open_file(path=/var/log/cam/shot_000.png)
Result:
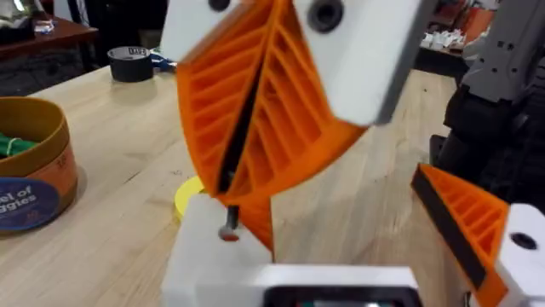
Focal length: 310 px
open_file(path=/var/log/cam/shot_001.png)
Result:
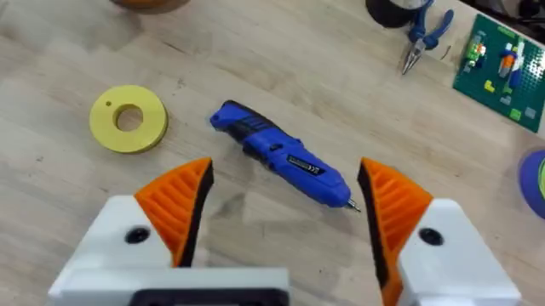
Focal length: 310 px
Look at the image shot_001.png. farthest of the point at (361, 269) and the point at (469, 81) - the point at (469, 81)
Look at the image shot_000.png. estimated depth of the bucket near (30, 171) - 0.29 metres
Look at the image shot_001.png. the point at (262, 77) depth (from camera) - 0.45 metres
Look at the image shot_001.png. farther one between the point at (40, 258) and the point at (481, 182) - the point at (481, 182)
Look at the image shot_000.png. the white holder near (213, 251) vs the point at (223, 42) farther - the point at (223, 42)
